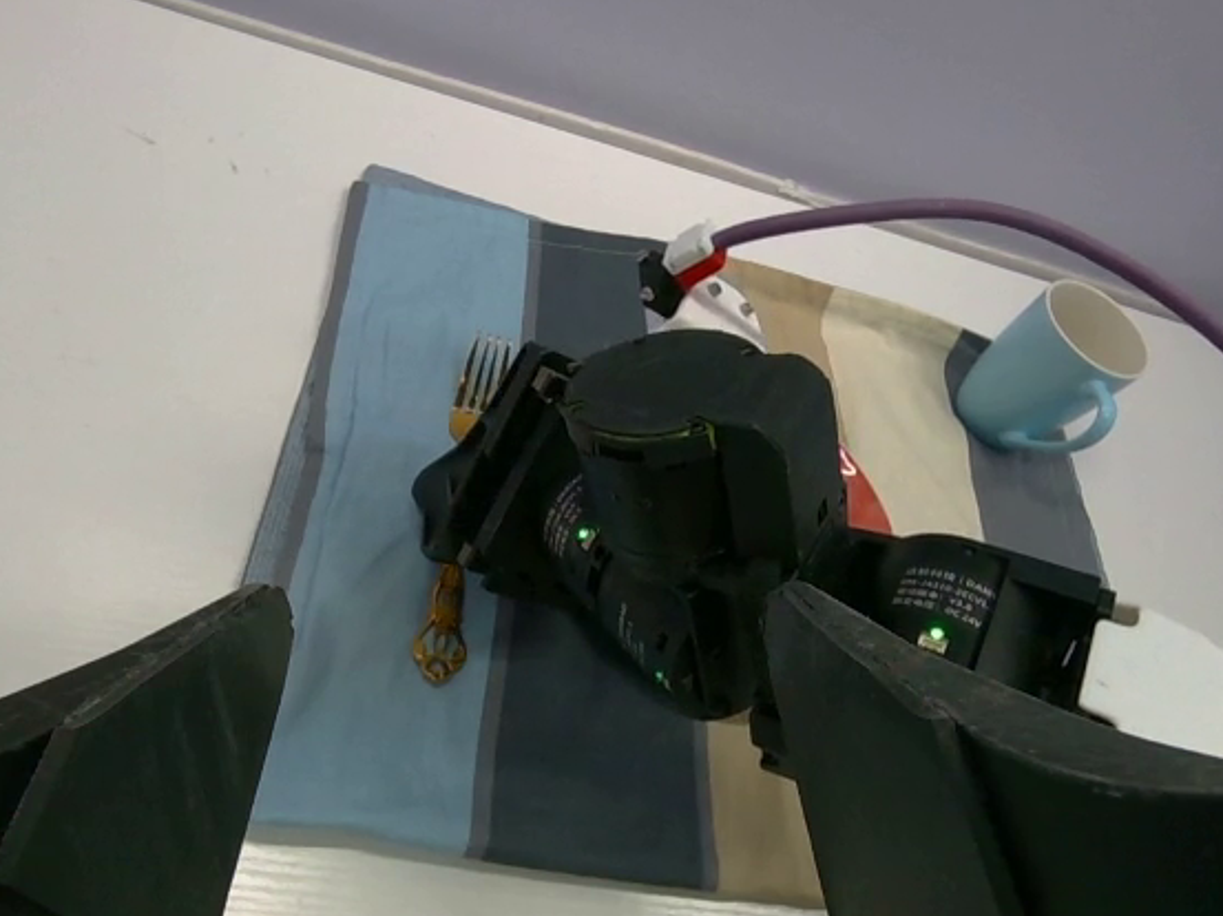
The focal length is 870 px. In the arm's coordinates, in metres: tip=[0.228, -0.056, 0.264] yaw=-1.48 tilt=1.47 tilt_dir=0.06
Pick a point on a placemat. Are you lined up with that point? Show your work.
Placemat: at (542, 764)
Going straight down, the gripper lands at: (359, 870)
Error right in the image: about 0.076 m
Error up in the image: about 0.047 m
Image right, in the arm's axes = (cos(yaw), sin(yaw)) = (cos(-1.48), sin(-1.48)) = (0.091, -0.996)
Image up, in the arm's axes = (-sin(yaw), cos(yaw)) = (0.996, 0.091)
Move = error right * image right + error up * image up = 0.076 * (0.091, -0.996) + 0.047 * (0.996, 0.091) = (0.054, -0.071) m
Target = tip + move = (0.228, -0.056) + (0.054, -0.071) = (0.282, -0.127) m
Length of the move = sqrt(0.054^2 + (-0.071)^2) = 0.089 m
Lined up (within 0.02 m)? 0.089 >= 0.02, so no
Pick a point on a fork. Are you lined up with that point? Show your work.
Fork: at (438, 647)
Going straight down, the gripper lands at: (359, 870)
Error right in the image: about 0.025 m
Error up in the image: about 0.097 m
Image right, in the arm's axes = (cos(yaw), sin(yaw)) = (cos(-1.48), sin(-1.48)) = (0.091, -0.996)
Image up, in the arm's axes = (-sin(yaw), cos(yaw)) = (0.996, 0.091)
Move = error right * image right + error up * image up = 0.025 * (0.091, -0.996) + 0.097 * (0.996, 0.091) = (0.099, -0.016) m
Target = tip + move = (0.228, -0.056) + (0.099, -0.016) = (0.327, -0.072) m
Length of the move = sqrt(0.099^2 + (-0.016)^2) = 0.100 m
Lined up (within 0.02 m)? 0.100 >= 0.02, so no
